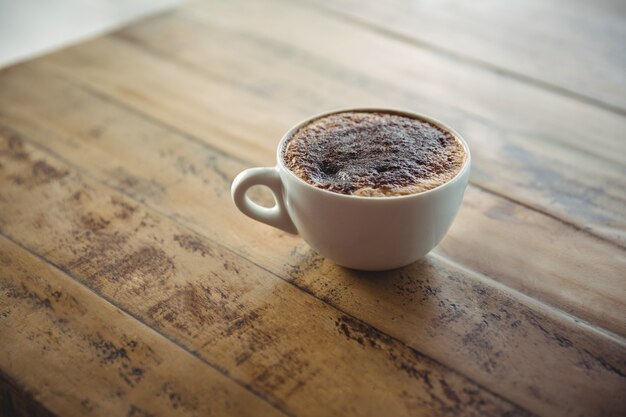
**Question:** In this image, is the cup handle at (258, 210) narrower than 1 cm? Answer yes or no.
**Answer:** no

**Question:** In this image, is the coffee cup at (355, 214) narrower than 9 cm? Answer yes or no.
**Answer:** no

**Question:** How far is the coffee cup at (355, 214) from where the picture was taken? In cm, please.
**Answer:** approximately 50.7 cm

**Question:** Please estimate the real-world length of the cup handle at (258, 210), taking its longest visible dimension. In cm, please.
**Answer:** approximately 4.4 cm

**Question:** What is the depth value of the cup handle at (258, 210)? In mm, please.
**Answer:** approximately 554 mm

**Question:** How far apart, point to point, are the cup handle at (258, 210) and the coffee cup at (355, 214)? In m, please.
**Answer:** approximately 0.070 m

